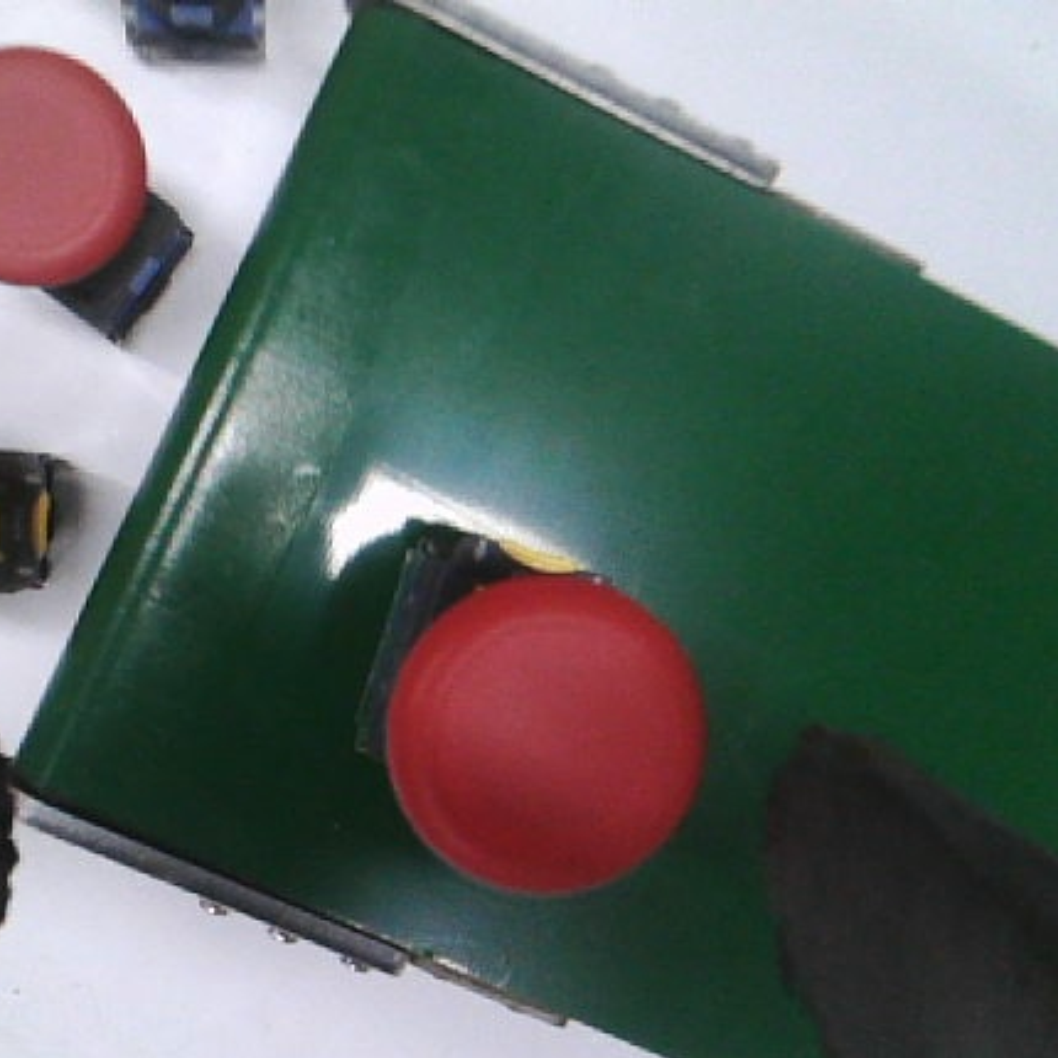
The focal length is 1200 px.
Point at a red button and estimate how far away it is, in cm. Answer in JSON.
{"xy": [544, 712], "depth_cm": 14.7}
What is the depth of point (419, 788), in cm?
14.7
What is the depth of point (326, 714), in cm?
21.6
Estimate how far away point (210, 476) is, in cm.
21.3
